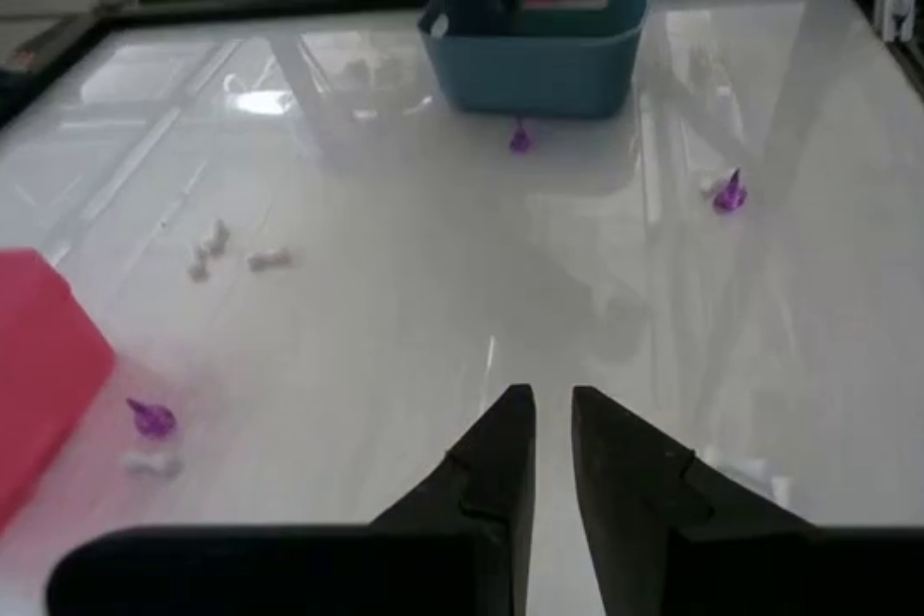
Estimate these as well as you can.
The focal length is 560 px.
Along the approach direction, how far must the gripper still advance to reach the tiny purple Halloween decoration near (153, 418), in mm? Approximately 134 mm.
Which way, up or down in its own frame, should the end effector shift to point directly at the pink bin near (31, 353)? In the gripper's frame, pointing straight at the pink bin near (31, 353) requires the gripper to move down.
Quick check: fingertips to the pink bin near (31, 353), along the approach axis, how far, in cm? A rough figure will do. Roughly 13 cm.
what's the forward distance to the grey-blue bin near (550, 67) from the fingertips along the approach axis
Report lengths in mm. About 294 mm, forward only.
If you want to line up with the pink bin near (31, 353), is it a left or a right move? Confirmed: left.
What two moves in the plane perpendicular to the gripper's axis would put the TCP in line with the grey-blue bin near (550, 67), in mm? Go 19 mm to the right and 83 mm up.
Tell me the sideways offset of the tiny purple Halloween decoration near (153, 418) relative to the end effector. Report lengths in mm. About 179 mm to the left, I think.
